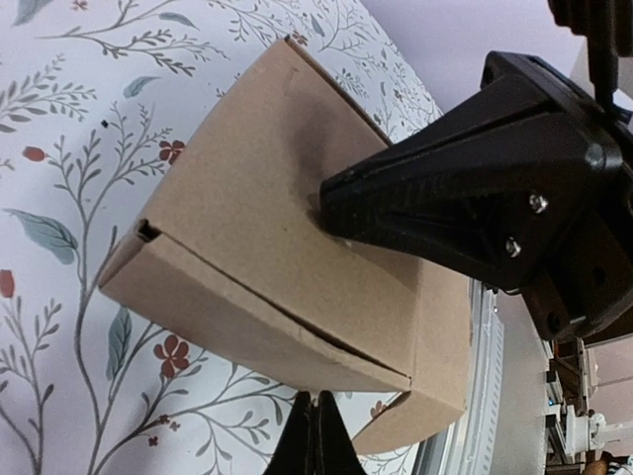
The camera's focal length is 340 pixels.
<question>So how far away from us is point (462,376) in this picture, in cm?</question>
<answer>approximately 14.1 cm</answer>
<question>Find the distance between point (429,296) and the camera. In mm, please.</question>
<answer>approximately 139 mm</answer>
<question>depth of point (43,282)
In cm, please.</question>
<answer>approximately 8.8 cm</answer>
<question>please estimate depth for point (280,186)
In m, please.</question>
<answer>approximately 0.096 m</answer>
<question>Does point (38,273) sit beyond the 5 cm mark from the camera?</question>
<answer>yes</answer>
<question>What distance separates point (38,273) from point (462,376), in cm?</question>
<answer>approximately 18.2 cm</answer>
